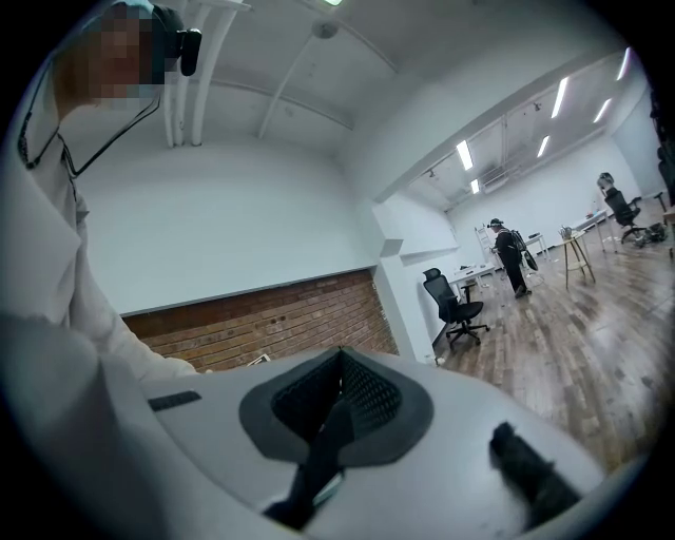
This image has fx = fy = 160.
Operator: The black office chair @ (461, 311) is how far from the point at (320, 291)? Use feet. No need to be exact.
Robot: 7 feet
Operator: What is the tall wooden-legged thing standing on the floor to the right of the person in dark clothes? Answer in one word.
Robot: Stool
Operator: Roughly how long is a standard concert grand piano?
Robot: About 2.7 metres
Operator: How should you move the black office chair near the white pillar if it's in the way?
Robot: Hold it by the backrest and roll it slowly on its casters, keeping it from tipping.
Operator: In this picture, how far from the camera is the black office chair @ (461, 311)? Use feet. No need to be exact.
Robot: 6 feet
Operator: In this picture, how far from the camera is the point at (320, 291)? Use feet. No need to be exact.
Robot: 4 feet
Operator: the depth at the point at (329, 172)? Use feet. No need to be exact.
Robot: 6 feet
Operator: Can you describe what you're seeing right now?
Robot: I see a tilted fisheye view of a bright, white-walled room with wood-look flooring, a strip of brick wall, office chairs, someone in a pale top close by on the left, and another person in dark clothes further back.
